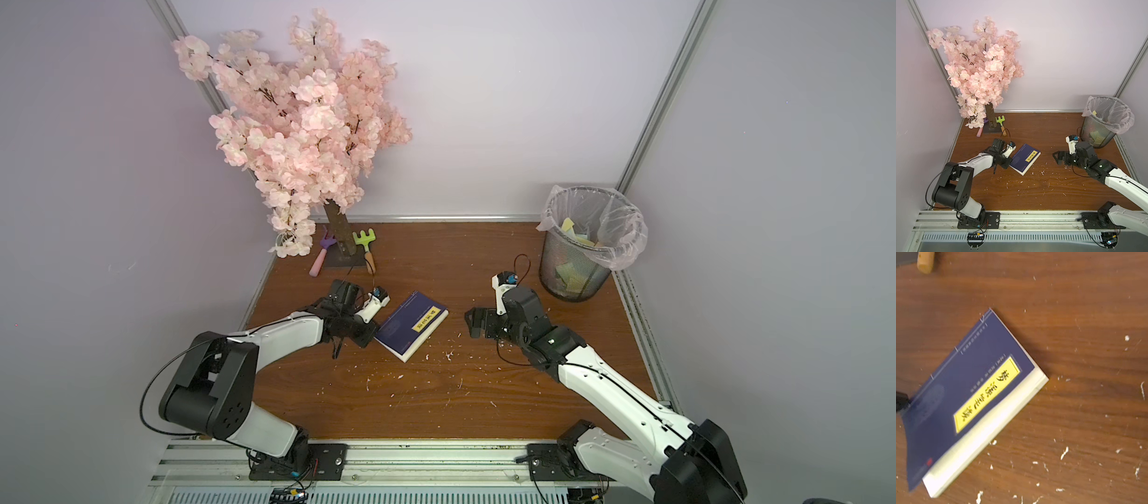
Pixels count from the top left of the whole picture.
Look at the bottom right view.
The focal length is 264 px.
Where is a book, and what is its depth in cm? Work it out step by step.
Location: (971, 386)
Edges: (906, 464), (1020, 343)
Size in the image = sqrt((1020 - 906)^2 + (464 - 343)^2) = 166 px
True size: about 20.9 cm
Depth = focal length * true size / size in the image = 264 * 20.9 / 166 = 33.2 cm
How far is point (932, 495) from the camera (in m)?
0.32
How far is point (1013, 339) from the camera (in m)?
0.32
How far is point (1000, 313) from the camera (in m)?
0.35
